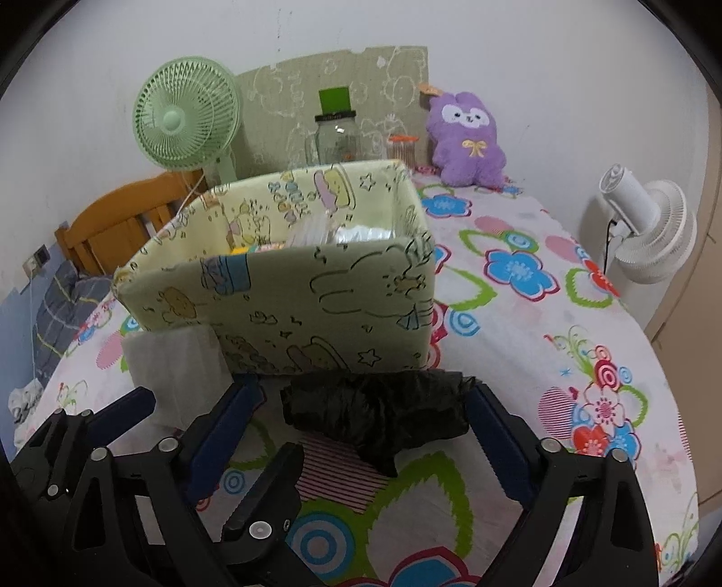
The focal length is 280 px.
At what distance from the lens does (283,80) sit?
42.3cm

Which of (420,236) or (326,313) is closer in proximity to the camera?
(420,236)

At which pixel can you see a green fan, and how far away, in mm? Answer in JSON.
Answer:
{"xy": [185, 113], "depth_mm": 285}

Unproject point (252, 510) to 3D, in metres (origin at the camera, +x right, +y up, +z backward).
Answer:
(-0.031, -0.058, -0.061)

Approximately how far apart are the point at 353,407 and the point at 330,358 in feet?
0.14

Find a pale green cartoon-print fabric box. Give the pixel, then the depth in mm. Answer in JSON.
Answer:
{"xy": [316, 298], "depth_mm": 128}

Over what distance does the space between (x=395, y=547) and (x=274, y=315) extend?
134 mm

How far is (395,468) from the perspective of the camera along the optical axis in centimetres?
13.0

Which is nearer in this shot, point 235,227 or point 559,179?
point 235,227

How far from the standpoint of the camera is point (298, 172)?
0.736ft

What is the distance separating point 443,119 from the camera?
39.5 centimetres

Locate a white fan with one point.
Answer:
[649,230]

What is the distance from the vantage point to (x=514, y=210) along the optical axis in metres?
0.35

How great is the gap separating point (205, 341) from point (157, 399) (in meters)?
0.06

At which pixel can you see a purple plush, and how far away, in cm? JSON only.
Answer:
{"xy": [465, 136], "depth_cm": 38.3}

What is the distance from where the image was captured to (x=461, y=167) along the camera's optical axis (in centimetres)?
40.0

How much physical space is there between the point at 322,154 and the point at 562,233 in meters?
0.39

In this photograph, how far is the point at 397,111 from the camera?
0.47 m

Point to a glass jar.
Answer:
(336, 140)

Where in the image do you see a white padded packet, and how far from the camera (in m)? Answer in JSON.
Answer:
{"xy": [175, 361], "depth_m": 0.130}

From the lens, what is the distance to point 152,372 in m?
0.13

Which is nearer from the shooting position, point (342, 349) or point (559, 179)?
point (342, 349)

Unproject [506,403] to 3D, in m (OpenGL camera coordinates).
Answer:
(0.092, -0.059, -0.148)
